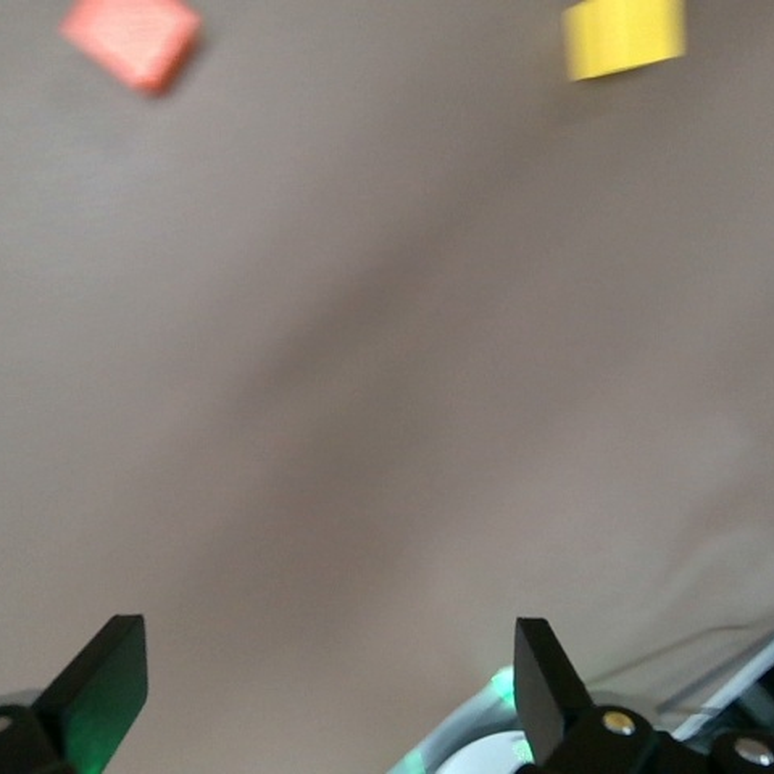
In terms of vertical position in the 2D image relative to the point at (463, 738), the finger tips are further up.
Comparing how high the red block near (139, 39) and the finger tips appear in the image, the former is higher.
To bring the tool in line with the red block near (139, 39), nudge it left.
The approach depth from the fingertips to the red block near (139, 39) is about 21.7 centimetres.
